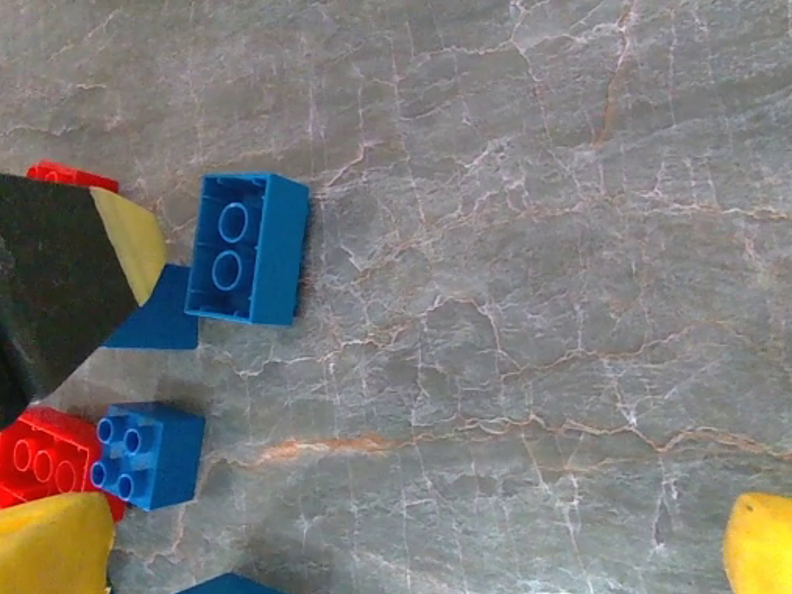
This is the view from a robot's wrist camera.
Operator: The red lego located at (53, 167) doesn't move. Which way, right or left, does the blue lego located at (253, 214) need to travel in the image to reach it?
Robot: left
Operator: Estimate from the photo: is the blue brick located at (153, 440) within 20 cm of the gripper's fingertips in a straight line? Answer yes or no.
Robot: yes
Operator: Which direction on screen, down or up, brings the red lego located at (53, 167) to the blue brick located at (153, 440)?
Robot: down
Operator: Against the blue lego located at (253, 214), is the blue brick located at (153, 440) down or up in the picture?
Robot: down
